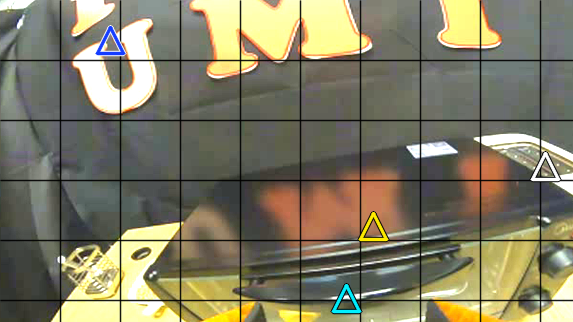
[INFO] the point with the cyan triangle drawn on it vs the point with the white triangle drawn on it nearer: The point with the cyan triangle drawn on it.
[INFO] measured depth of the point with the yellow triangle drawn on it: 226mm.
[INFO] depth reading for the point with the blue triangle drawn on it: 732mm.
